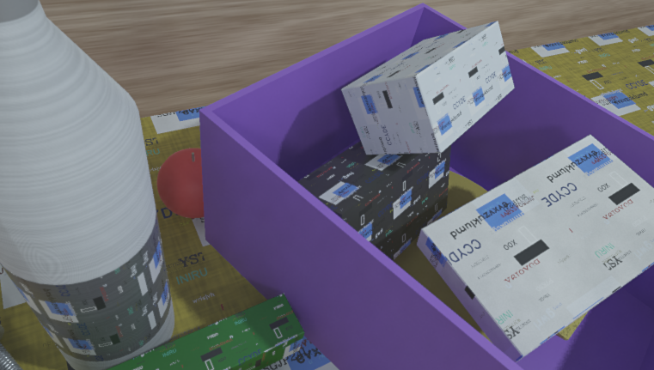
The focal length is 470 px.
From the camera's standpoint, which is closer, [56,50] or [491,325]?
[56,50]

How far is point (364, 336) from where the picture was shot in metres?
0.34

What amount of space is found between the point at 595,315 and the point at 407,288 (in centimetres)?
32.1

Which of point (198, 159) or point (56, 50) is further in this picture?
point (198, 159)

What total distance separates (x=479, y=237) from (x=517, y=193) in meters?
0.06

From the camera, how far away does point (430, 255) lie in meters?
0.37

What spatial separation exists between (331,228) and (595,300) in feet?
0.66

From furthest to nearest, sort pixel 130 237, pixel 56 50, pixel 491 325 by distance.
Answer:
pixel 491 325, pixel 130 237, pixel 56 50

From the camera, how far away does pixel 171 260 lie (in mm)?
448

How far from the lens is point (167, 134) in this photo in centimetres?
55.2

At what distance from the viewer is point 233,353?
0.36 meters

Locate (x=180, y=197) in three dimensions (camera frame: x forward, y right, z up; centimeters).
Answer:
(43.9, -13.6, -1.1)

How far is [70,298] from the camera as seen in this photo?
0.27 m

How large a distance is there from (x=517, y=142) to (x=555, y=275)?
8.19 inches

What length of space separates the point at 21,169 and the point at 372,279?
0.20 m

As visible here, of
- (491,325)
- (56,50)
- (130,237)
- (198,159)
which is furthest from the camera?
(198,159)

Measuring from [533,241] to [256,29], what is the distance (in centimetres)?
51.9

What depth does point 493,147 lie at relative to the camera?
53.5 centimetres

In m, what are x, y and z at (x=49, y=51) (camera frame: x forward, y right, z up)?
(0.190, -0.111, 0.054)

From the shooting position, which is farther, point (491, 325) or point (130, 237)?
point (491, 325)

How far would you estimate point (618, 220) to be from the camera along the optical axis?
366 millimetres

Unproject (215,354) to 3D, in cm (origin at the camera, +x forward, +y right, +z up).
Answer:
(35.8, -8.5, -12.9)

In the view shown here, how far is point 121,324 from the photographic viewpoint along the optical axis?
0.31m
